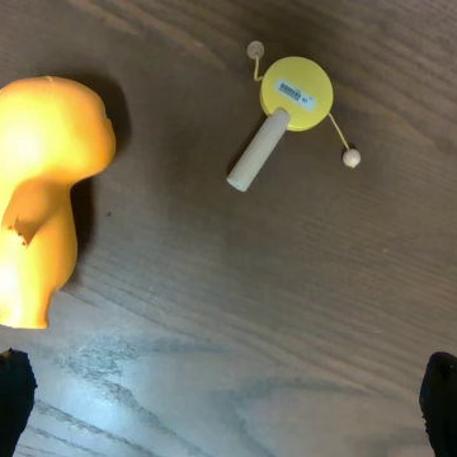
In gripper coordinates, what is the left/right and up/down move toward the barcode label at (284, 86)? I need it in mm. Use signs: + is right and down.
(42, -36)
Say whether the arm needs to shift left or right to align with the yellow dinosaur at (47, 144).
left
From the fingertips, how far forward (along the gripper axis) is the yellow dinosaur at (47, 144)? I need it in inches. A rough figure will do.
6
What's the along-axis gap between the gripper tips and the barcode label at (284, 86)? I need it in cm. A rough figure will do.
22
